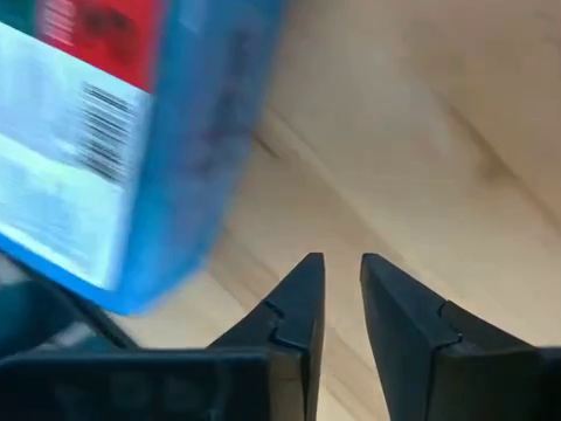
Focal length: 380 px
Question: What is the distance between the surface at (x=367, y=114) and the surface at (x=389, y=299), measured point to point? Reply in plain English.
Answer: Straight line: 6.8 centimeters.

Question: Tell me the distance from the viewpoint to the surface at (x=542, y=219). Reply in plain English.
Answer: The camera is 11.2 centimeters from the surface at (x=542, y=219).

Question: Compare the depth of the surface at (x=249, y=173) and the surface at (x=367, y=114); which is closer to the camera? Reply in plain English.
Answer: Closer: the surface at (x=367, y=114)

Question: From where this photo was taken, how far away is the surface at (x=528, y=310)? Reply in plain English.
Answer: Roughly 12.4 centimeters.

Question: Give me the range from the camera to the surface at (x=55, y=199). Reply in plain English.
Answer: The camera is 12.4 centimeters from the surface at (x=55, y=199).

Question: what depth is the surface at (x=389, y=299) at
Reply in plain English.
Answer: That's 7.7 centimeters.

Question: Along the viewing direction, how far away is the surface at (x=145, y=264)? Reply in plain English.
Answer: Roughly 12.5 centimeters.

